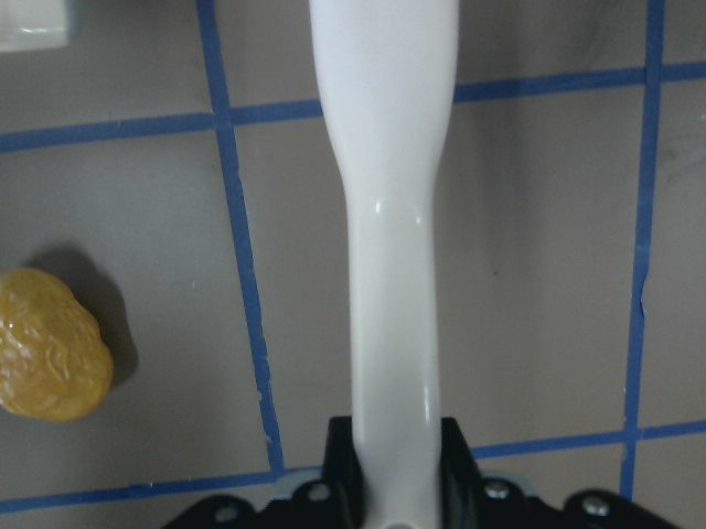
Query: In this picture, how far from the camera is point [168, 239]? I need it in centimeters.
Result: Approximately 30.5 cm.
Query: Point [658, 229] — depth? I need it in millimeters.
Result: It's 317 mm away.
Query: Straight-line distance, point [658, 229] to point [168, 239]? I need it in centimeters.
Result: Best guess: 30.0 cm.
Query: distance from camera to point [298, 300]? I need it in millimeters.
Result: 319 mm or so.
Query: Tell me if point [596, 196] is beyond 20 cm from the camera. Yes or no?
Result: yes
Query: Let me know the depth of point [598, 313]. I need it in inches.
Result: Close to 13.0 in.
